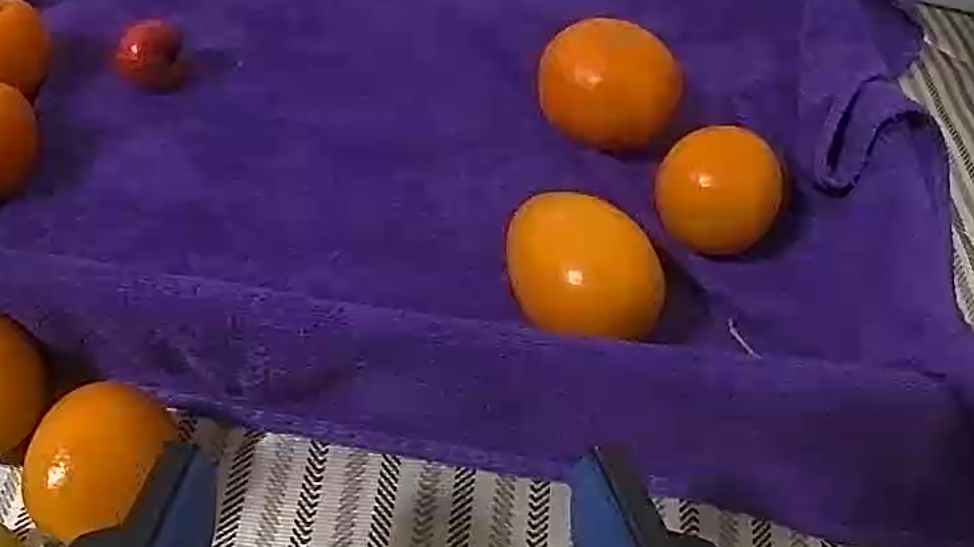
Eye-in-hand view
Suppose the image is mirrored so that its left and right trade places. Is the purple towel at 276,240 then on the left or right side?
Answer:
right
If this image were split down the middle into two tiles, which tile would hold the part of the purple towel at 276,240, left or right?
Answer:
left
